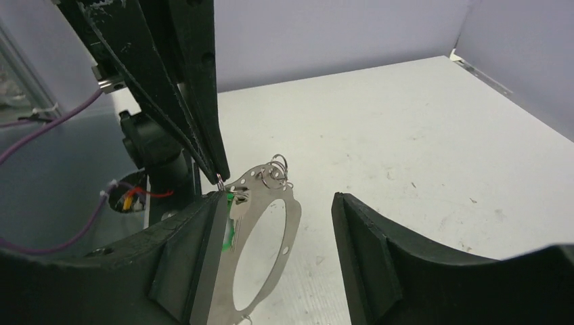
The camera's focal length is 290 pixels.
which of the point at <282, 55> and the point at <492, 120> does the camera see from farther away The point at <282, 55> is the more distant one.
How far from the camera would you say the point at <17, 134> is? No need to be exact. Approximately 60 cm.
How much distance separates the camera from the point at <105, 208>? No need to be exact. About 47 cm.
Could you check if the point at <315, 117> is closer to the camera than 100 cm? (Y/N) Y
